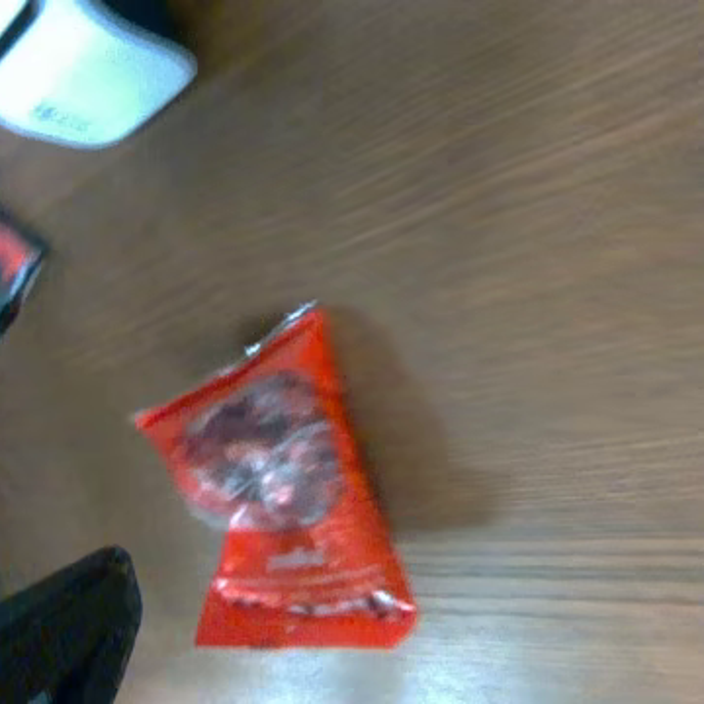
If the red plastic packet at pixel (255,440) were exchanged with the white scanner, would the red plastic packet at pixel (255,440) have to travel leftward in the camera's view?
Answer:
Yes.
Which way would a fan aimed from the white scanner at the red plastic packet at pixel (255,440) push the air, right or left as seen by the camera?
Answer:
Right.
